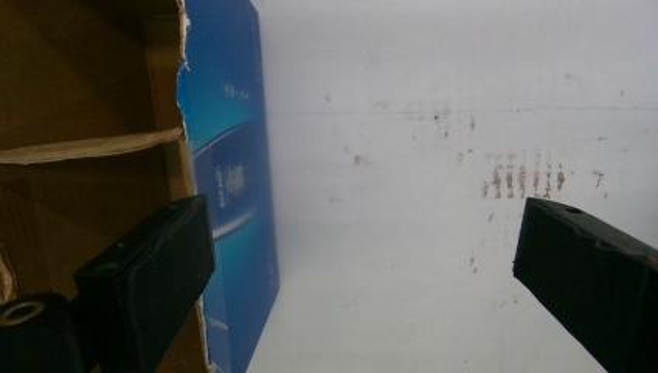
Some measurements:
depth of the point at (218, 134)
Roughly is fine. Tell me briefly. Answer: The depth is 169 millimetres.
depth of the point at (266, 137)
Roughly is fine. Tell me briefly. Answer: The depth is 289 millimetres.
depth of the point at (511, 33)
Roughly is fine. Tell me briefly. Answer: The depth is 273 millimetres.
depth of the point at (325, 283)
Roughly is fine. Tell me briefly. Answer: The depth is 324 millimetres.
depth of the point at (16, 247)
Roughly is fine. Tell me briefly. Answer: The depth is 161 millimetres.
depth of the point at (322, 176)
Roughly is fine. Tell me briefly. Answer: The depth is 302 millimetres.
